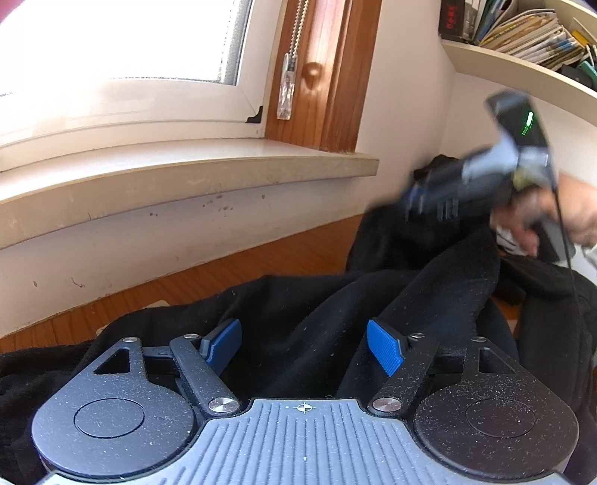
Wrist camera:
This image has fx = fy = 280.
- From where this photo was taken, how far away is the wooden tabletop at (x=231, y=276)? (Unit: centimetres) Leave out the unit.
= 25.4
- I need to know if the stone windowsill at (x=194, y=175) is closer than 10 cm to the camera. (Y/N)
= N
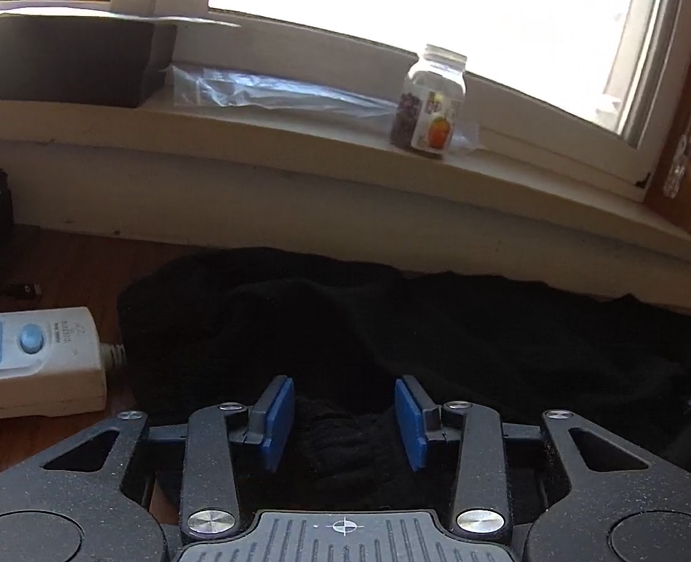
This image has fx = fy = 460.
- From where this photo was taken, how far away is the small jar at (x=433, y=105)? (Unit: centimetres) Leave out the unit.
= 31.9
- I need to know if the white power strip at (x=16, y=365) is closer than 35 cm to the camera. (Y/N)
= Y
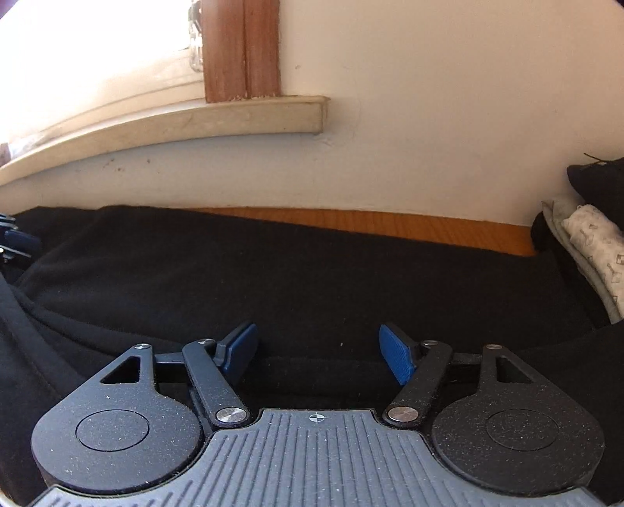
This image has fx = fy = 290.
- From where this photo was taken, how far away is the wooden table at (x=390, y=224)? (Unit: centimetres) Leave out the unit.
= 27.2
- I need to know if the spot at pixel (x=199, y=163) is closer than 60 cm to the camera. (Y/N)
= Y
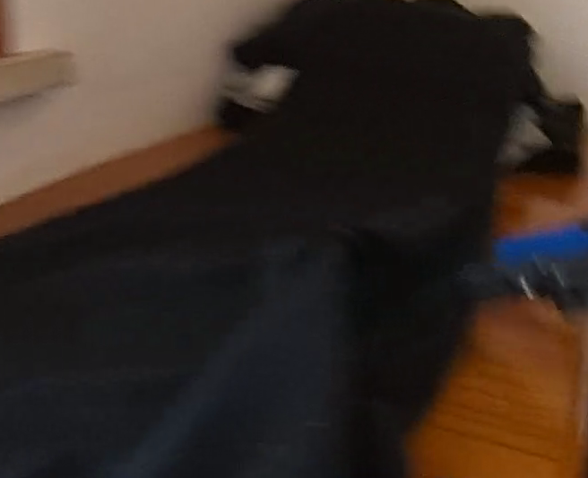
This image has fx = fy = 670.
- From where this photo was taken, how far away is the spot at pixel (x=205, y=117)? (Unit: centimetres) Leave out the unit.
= 67.0
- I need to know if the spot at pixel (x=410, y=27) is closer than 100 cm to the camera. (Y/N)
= Y
